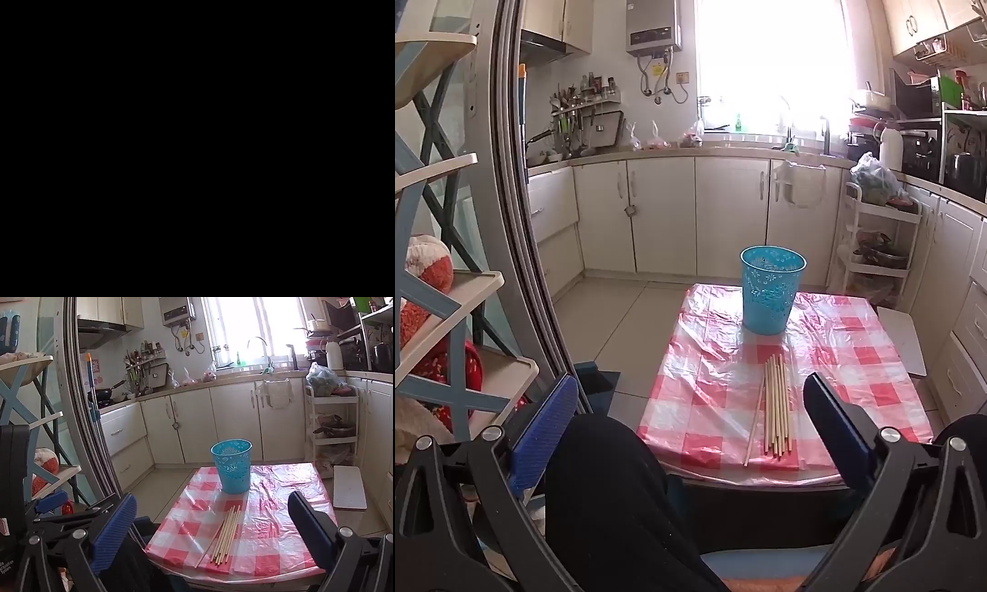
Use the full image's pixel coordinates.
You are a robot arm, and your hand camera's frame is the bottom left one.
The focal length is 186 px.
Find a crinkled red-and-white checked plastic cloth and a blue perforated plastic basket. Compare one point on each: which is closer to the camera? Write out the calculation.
Crinkled red-and-white checked plastic cloth: at (276, 530), depth ~ 42.6 cm
Blue perforated plastic basket: at (231, 465), depth ~ 57.3 cm
Compare the depths: 42.6 < 57.3
Closer: crinkled red-and-white checked plastic cloth
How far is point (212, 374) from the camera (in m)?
1.718
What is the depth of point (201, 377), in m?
1.928
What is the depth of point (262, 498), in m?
0.571
